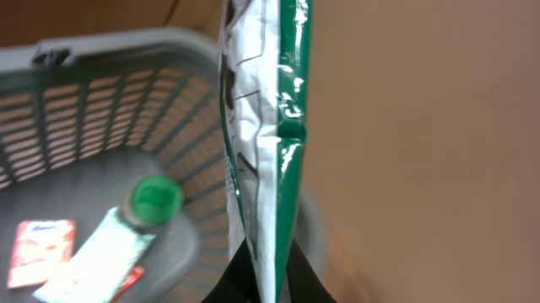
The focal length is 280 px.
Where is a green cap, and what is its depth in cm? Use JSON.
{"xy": [156, 194], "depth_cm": 36.9}
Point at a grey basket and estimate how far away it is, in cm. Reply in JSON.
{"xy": [104, 93], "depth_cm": 27.7}
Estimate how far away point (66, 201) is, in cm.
37.8
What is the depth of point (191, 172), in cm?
41.8
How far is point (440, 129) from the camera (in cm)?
45.5
